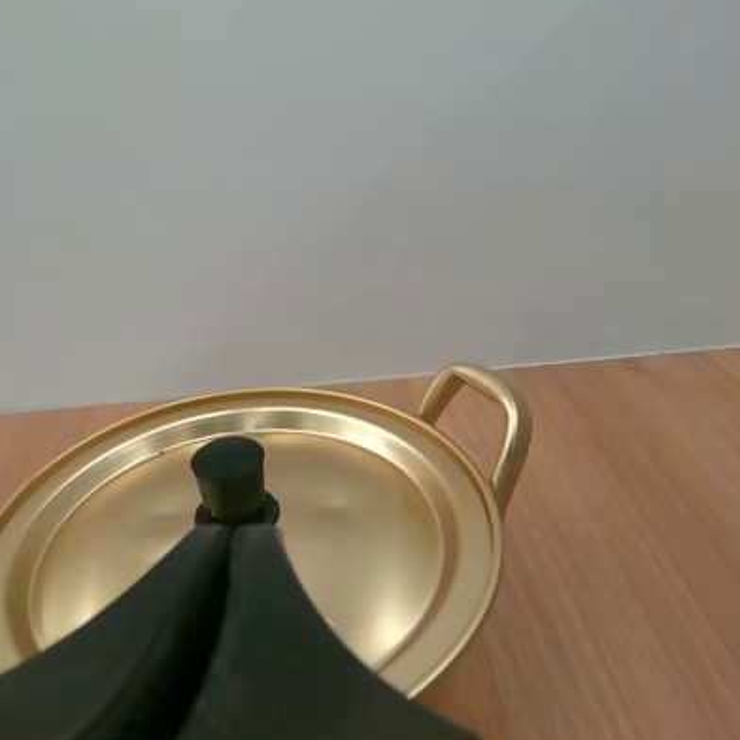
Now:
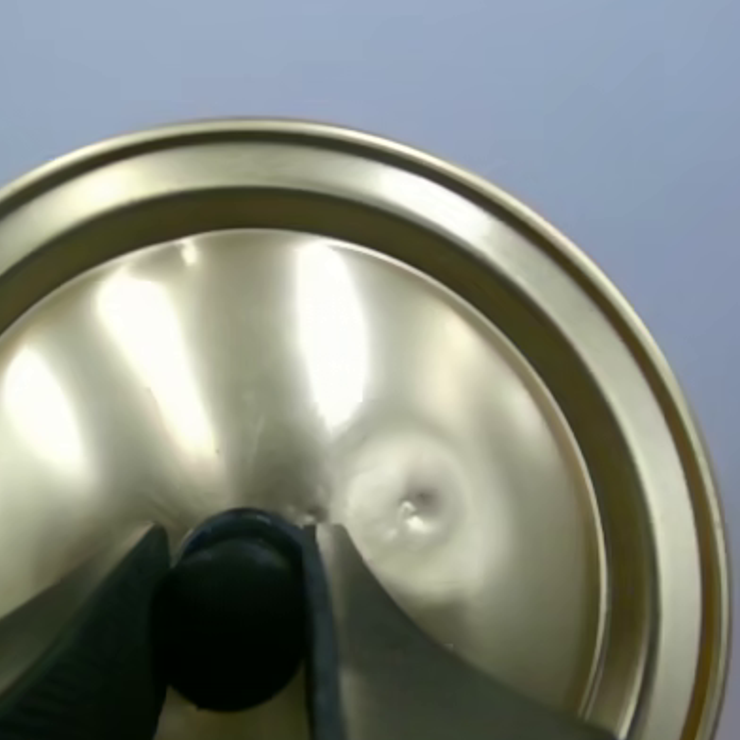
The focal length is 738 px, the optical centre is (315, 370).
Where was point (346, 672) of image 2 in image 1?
on the gripper
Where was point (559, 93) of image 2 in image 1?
out of view
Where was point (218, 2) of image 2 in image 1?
out of view
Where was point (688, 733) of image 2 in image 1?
moved
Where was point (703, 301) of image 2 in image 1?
out of view
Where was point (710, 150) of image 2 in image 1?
out of view
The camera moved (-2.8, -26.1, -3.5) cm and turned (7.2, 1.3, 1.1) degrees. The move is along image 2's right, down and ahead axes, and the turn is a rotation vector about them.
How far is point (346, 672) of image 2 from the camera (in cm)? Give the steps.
Match in image 1: it moves with the camera, so can't triangulate
Depth by eye: about 6.8 cm
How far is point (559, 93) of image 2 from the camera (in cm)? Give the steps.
Match in image 1: out of view, so can't triangulate
Depth by eye: about 29.8 cm
